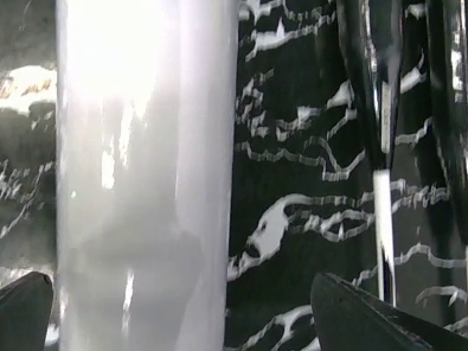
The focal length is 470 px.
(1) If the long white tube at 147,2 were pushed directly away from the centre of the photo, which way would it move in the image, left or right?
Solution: left
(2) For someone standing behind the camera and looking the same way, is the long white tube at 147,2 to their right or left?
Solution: left
